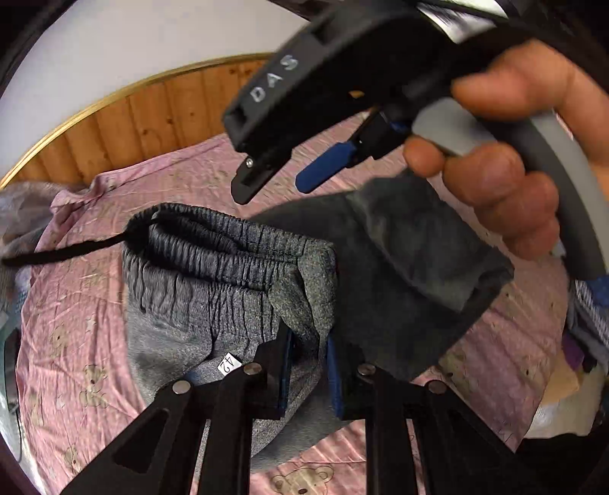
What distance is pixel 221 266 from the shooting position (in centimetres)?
14.8

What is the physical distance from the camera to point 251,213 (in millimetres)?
293

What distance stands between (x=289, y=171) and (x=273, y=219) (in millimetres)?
134

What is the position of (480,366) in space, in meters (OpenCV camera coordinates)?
(0.191, 0.116, 0.181)

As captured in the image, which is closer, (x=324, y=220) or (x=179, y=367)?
(x=179, y=367)

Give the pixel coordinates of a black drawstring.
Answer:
[57,255]

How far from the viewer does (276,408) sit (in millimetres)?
63

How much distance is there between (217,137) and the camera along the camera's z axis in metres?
0.478

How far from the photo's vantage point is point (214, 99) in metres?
0.439

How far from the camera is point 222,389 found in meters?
0.064

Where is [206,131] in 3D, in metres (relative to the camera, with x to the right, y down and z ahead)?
(-0.260, -0.331, 0.490)

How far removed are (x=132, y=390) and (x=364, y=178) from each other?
41.8cm

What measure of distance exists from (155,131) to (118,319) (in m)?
0.468

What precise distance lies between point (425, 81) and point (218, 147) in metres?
0.484

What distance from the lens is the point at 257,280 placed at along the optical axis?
0.490 ft

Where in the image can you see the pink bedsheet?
(83,304)

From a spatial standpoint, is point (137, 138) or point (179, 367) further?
point (137, 138)

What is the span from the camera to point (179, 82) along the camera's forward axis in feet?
1.172

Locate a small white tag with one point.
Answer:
[227, 364]

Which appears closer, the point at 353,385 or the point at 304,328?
the point at 353,385
